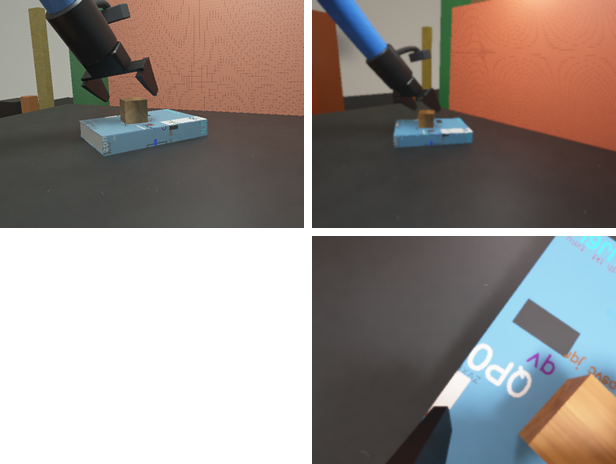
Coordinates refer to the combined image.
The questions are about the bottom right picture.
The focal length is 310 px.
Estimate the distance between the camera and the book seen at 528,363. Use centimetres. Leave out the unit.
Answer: 16.2
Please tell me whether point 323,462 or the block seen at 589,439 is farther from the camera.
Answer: point 323,462
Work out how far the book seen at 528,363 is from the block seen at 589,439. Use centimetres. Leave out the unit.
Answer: 5.4
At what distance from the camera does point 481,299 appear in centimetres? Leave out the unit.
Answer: 19.7
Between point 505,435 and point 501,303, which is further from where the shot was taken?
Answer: point 501,303
